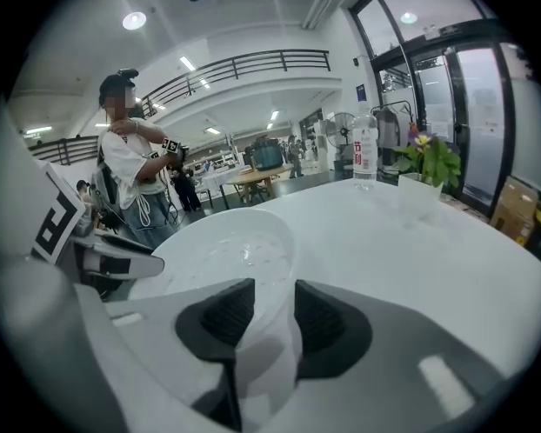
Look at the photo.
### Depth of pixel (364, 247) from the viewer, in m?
0.150 metres

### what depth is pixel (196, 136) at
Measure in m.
4.223 metres

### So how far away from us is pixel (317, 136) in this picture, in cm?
380.6 centimetres

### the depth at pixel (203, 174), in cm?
325.3 centimetres

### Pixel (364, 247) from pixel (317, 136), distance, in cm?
475.5 centimetres

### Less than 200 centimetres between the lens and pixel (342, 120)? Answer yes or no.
no

